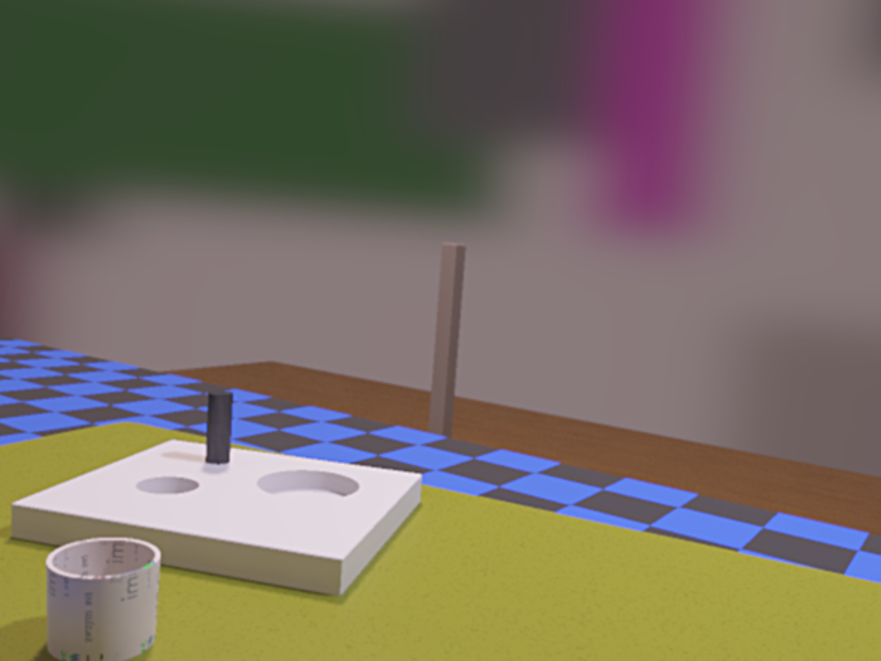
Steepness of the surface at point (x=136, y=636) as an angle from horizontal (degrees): 88°
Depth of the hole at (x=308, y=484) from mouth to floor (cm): 1.0 cm
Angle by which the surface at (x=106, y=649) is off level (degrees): 88°
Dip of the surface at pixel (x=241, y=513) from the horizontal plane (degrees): 0°
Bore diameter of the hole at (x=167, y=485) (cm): 3.0 cm
